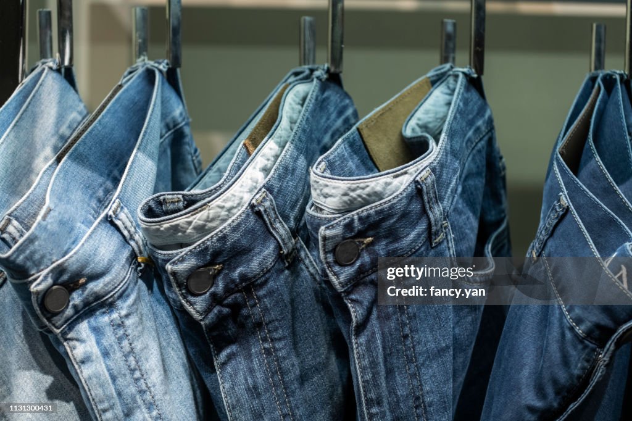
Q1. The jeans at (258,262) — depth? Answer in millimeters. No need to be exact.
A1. ~664 millimeters

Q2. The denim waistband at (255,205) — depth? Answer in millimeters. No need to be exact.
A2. ~660 millimeters

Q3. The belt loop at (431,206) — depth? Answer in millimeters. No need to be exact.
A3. ~663 millimeters

